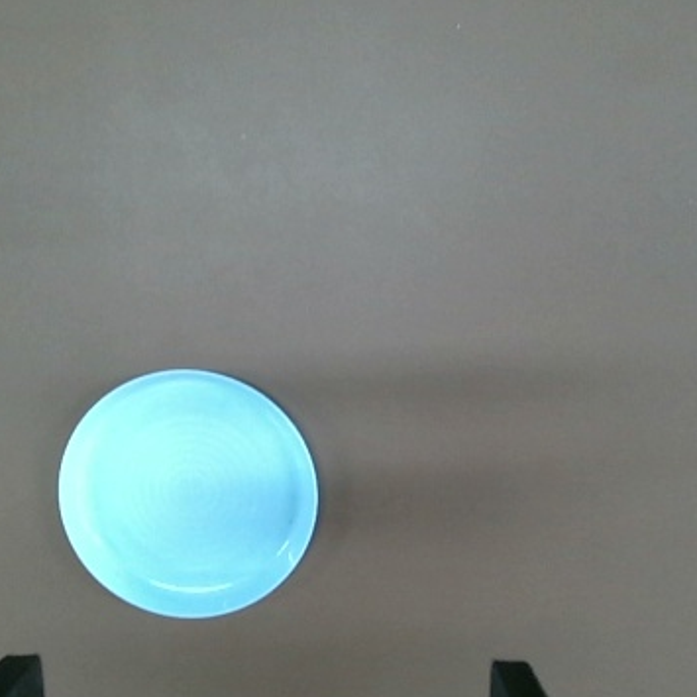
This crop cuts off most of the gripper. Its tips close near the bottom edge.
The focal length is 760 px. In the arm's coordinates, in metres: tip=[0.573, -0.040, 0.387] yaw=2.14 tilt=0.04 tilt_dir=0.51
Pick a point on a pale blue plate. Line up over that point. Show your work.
Pale blue plate: pixel (187, 478)
Where the gripper would land: (305, 400)
Offset right in the image ~ -0.087 m
Offset up in the image ~ -0.056 m
Image right, in the arm's axes = (cos(yaw), sin(yaw)) = (cos(2.14), sin(2.14)) = (-0.539, 0.842)
Image up, in the arm's axes = (-sin(yaw), cos(yaw)) = (-0.842, -0.539)
Move = offset right * image right + offset up * image up = -0.087 * (-0.539, 0.842) + (-0.056) * (-0.842, -0.539) = (0.094, -0.043) m
New position = tip + move = (0.573, -0.040) + (0.094, -0.043) = (0.667, -0.083) m
Distance to move = sqrt(0.094**2 + (-0.043)**2) = 0.103 m
Lined up to begin with (within 0.02 m)? 0.103 >= 0.02, so no
